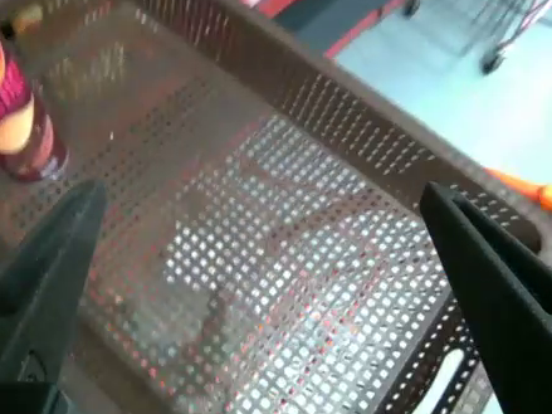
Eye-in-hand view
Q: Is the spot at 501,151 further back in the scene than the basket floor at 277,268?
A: Yes
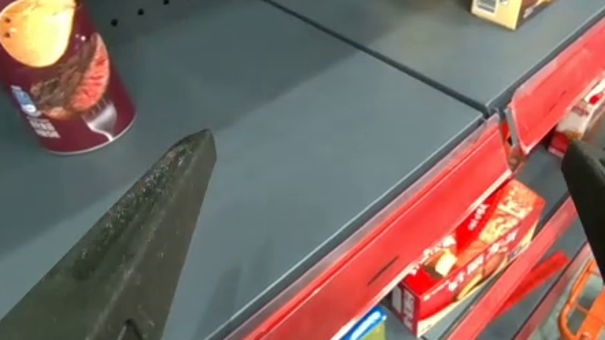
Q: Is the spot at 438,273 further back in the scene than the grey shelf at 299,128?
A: Yes
